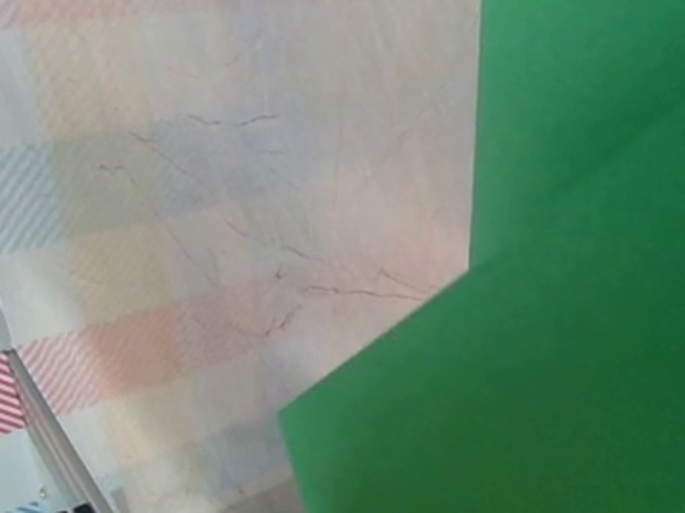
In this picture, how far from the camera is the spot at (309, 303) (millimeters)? Approximately 152 millimeters.
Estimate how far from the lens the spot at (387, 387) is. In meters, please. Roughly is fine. It's about 0.09 meters away.
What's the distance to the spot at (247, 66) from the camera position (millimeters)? Depth: 148 millimeters.
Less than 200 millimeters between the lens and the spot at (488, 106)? yes
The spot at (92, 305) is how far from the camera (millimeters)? Approximately 318 millimeters.
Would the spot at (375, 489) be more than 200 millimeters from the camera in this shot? no
